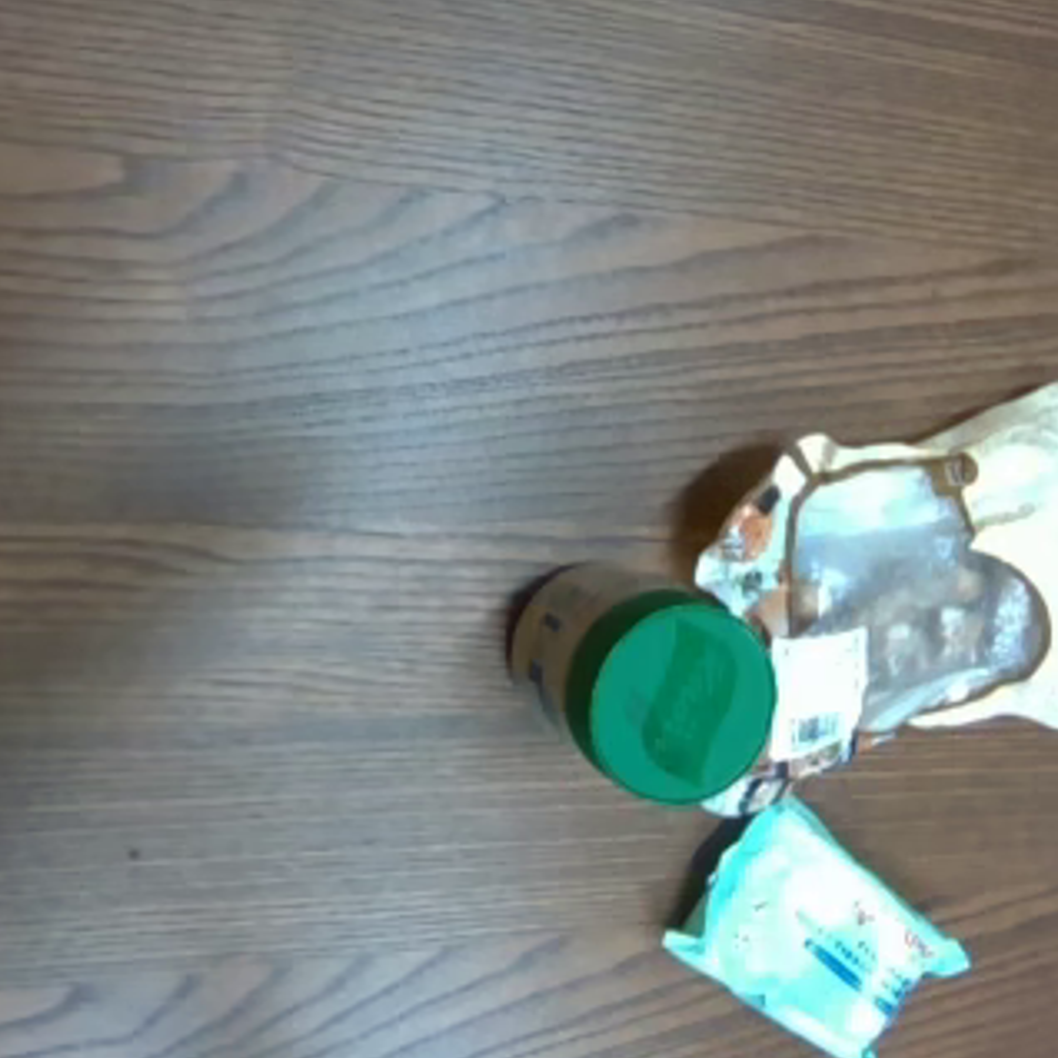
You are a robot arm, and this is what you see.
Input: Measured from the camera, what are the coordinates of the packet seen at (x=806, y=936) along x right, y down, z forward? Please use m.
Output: 0.119, 0.181, 0.435
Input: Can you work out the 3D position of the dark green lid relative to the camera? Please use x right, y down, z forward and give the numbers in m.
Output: 0.050, 0.065, 0.338
